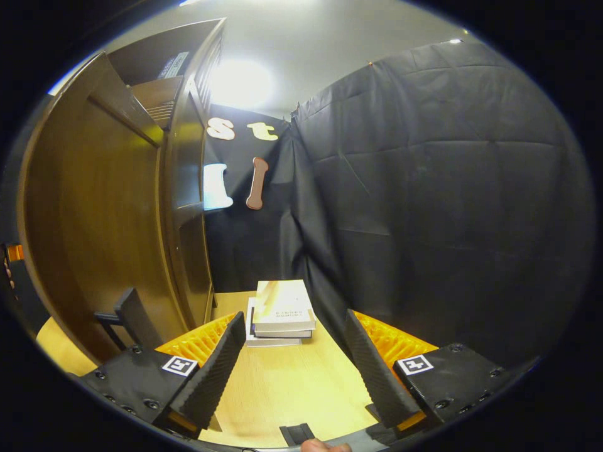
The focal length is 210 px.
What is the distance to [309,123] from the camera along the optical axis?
1223 millimetres

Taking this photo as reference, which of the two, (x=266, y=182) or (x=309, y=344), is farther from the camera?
(x=266, y=182)

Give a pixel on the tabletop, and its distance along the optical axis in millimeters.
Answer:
(281, 383), 337 millimeters

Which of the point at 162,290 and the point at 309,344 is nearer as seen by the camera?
the point at 162,290

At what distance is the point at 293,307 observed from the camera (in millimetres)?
522

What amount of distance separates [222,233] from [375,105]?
938 mm

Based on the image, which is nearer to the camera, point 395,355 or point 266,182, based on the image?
point 395,355

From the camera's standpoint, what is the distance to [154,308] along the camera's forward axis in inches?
7.33

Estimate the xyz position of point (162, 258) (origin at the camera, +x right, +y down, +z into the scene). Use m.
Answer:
(-0.207, 0.054, 0.246)

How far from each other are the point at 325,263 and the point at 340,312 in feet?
1.049

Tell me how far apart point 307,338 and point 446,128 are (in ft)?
2.894

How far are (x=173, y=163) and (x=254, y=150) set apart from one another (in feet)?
3.192

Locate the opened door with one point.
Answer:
(93, 232)

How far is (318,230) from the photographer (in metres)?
1.117

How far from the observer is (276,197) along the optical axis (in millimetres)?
1224

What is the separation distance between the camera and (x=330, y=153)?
1.033 metres

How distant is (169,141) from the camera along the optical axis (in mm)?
243

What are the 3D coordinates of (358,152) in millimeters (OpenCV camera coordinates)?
(266, -382, 846)

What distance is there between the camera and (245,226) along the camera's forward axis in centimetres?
95.6

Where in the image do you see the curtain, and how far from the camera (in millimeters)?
(432, 201), 553 millimeters
